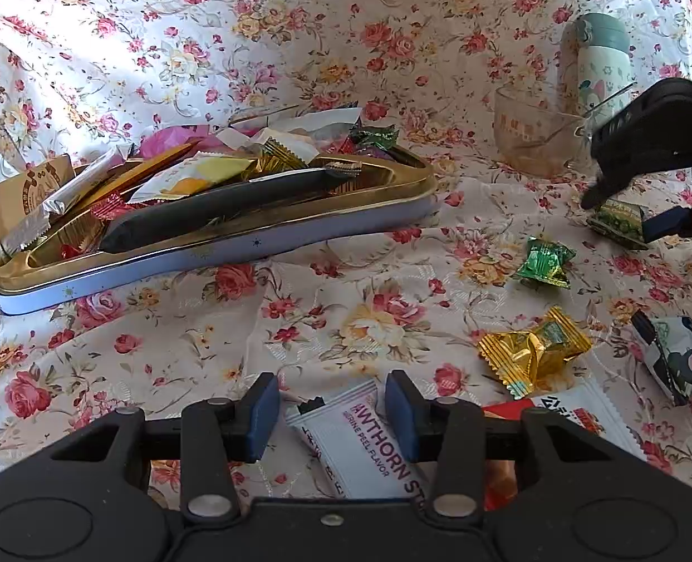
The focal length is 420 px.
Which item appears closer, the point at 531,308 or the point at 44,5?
the point at 531,308

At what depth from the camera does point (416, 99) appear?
41.0cm

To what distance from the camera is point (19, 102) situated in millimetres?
267

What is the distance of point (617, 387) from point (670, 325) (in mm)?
40

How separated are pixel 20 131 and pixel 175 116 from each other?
15.9 centimetres

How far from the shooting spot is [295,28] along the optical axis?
32.6 centimetres

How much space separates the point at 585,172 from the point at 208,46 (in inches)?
15.18

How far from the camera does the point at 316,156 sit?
0.259 m

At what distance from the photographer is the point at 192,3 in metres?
0.284

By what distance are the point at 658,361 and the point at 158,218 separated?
0.242 metres

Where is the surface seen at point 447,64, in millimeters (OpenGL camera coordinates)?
(106, 224, -379)

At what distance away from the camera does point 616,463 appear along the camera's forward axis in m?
0.062

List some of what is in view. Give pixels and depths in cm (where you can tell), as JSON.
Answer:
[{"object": "white hawthorn stick packet", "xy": [358, 442], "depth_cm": 14.2}, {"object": "green candy", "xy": [544, 260], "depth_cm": 21.9}, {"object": "red-and-white packet", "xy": [574, 414]}, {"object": "floral-clothed tabletop", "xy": [196, 345], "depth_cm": 18.3}, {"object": "dark cartoon-printed packet", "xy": [677, 358], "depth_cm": 14.0}, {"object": "gold-rimmed tin tray", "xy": [229, 251], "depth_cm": 21.7}]

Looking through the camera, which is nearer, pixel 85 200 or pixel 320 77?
pixel 85 200

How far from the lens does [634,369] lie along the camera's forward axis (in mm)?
166

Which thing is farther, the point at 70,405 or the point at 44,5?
the point at 44,5

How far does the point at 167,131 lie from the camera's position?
0.962 feet

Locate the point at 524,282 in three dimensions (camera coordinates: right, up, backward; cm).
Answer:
(10.1, -0.1, -22.1)
